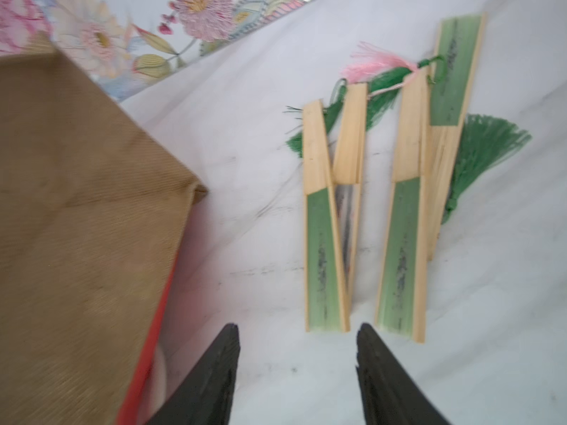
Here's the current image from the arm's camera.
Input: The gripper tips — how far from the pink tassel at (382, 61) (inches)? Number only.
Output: 10.5
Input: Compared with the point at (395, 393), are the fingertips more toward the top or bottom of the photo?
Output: top
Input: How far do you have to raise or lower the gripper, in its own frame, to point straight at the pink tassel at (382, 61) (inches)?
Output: up: 4.0
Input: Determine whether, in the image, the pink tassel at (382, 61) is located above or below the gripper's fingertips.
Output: above
